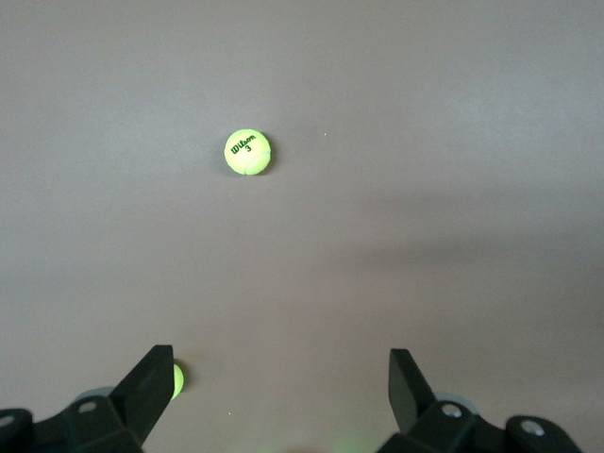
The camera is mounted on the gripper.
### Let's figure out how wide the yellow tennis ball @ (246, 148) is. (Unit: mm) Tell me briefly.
roughly 67 mm

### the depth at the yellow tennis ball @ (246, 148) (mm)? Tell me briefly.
It's about 534 mm away.

